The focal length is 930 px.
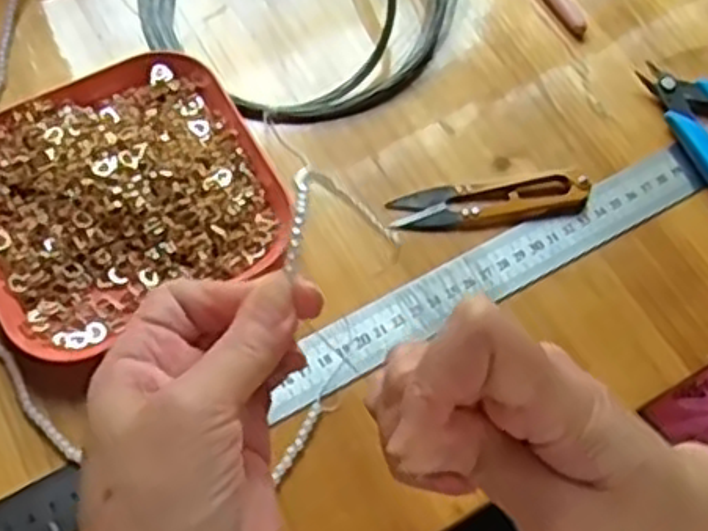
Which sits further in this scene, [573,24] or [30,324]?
[573,24]

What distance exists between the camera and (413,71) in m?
0.507

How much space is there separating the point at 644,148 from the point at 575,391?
10.10 inches

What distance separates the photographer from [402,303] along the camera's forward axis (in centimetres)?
45.1

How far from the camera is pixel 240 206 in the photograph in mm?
454

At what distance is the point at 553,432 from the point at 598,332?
18.8 cm

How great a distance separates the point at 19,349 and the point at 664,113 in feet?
1.133

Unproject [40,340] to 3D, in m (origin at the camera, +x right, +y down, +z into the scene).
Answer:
(-0.143, 0.033, 0.432)

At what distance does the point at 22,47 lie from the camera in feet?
1.681

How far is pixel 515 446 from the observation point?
0.283 metres

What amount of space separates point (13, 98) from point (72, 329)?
0.141 metres

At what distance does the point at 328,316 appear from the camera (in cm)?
45.4

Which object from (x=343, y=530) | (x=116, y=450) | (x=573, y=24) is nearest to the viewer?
(x=116, y=450)

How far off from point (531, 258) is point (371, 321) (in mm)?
87

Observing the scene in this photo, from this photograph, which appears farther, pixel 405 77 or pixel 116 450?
pixel 405 77

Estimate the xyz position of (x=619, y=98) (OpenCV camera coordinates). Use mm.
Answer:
(146, -92, 506)

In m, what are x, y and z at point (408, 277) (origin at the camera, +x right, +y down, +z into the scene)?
(0.027, 0.005, 0.461)

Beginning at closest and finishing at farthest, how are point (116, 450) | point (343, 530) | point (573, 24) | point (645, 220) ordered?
point (116, 450), point (343, 530), point (645, 220), point (573, 24)

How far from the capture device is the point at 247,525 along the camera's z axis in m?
0.294

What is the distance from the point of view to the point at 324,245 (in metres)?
0.463

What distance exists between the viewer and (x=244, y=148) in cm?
47.1

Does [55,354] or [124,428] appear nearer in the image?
[124,428]

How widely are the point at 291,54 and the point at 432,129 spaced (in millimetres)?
93
